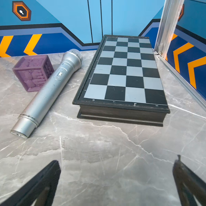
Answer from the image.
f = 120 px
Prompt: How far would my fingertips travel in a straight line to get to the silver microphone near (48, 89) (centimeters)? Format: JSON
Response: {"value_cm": 19.6}

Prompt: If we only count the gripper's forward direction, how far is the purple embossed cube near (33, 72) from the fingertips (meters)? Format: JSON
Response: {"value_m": 0.173}

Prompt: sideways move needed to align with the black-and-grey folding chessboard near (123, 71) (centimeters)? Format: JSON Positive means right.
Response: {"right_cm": 1.5}

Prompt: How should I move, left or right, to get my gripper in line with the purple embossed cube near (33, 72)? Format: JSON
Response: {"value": "left"}

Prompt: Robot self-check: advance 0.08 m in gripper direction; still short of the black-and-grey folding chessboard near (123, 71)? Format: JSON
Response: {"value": true}

